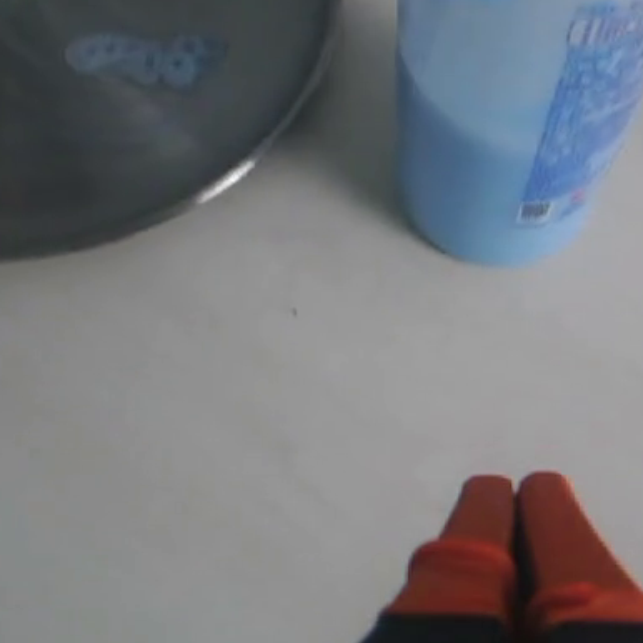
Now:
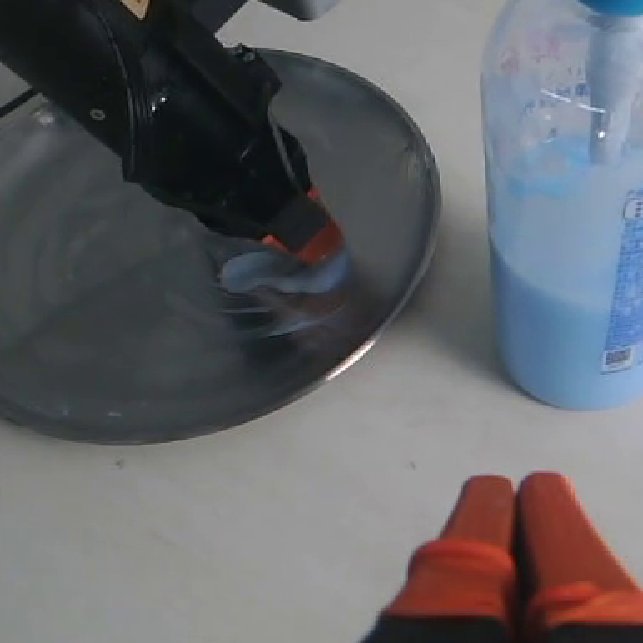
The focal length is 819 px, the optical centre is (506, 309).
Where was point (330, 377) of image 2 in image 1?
[199, 201]
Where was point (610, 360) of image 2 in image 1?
[526, 213]
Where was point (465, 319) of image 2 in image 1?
[363, 144]
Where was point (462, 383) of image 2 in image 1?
[353, 220]
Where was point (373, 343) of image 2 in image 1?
[252, 165]
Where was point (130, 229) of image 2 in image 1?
out of view
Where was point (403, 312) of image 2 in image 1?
[291, 128]
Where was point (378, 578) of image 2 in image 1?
[241, 432]
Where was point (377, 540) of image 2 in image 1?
[242, 390]
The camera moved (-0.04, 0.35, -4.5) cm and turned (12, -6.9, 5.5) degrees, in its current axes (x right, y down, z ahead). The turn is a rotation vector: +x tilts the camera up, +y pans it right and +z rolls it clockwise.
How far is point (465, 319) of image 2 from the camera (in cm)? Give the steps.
In image 1: (363, 144)
Lens distortion: small
Corrected for the turn = (363, 144) rotated by (-12, 6.9, -5.5) degrees = (458, 328)
Parallax in y = 328 - 319 = 9 px, too small to triangulate
Depth by eye: about 39.9 cm
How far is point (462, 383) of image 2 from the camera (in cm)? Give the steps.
In image 1: (353, 220)
Lens distortion: small
Corrected for the turn = (353, 220) rotated by (-12, 6.9, -5.5) degrees = (454, 402)
Parallax in y = 402 - 383 = 19 px
Pixels from centre = 402 - 309 = 93 px
Depth = (focal length * move down - pixels from centre * move ahead) / parallax = (819 * 0.35 - 93 * (-4.5)) / 19 = (286.65 - (-418.5)) / 19 = 705.15 / 19 = 37.1 cm
